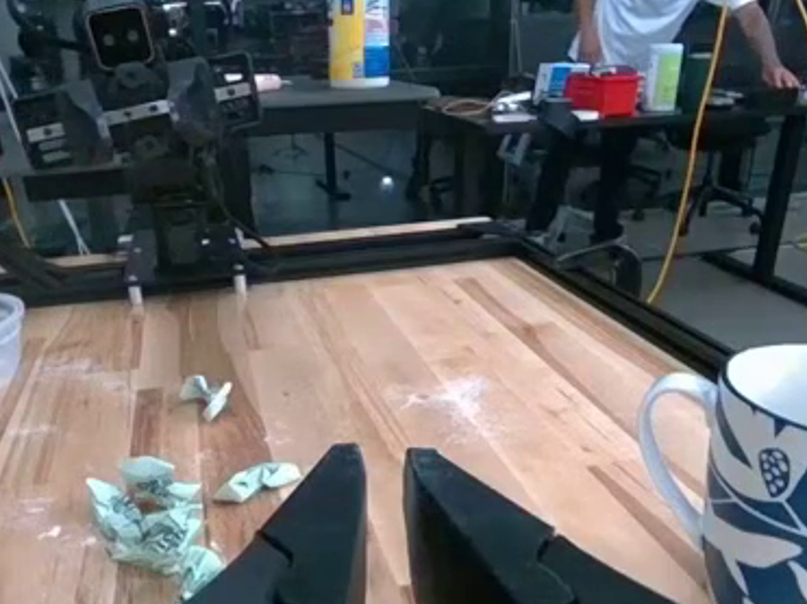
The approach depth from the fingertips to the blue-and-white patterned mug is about 12 centimeters.
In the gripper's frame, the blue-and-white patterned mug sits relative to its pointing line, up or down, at 11 centimeters down.
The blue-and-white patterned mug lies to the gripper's right.
